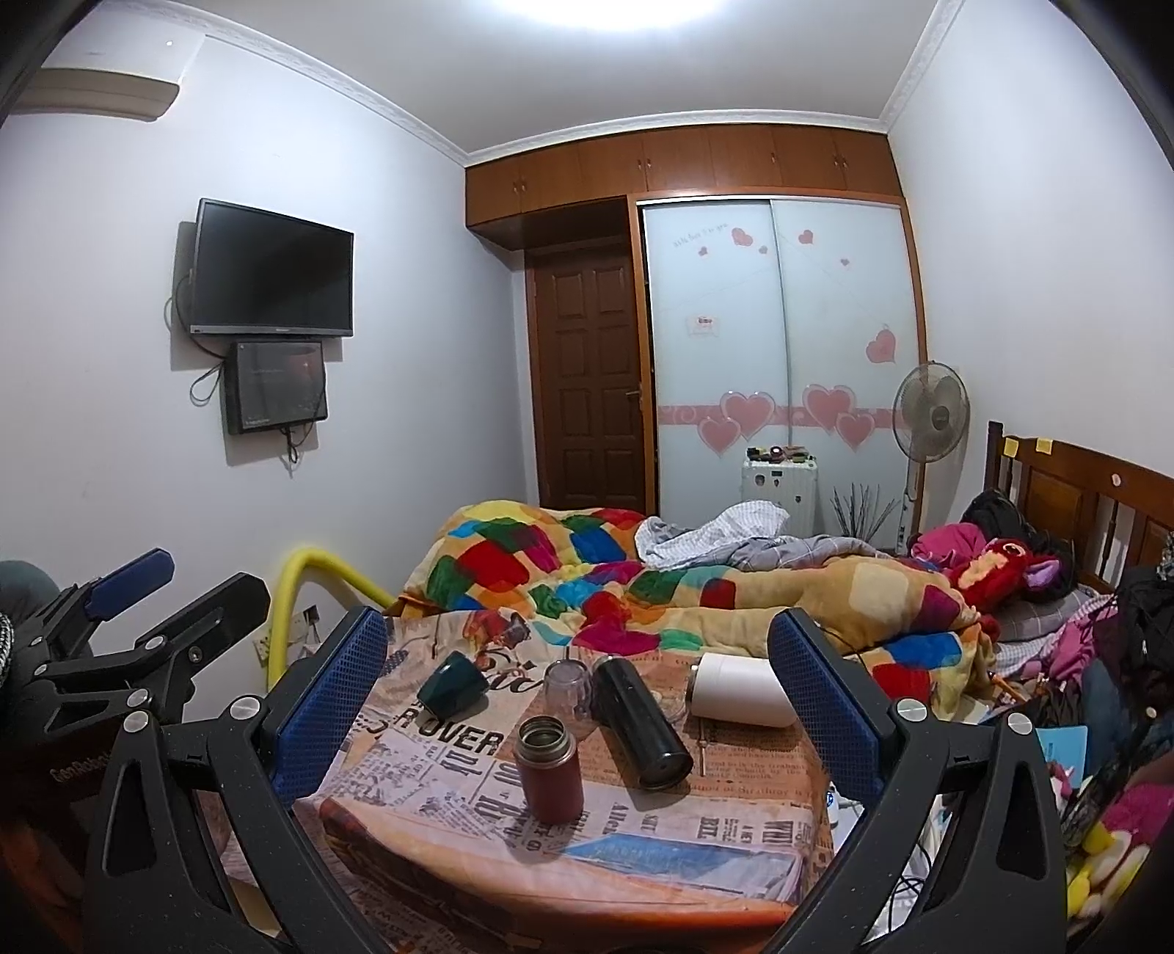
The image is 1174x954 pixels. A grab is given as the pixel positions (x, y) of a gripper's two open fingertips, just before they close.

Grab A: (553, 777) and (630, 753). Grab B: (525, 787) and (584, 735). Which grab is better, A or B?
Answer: B

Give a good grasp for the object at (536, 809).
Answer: [[504, 762], [588, 749]]

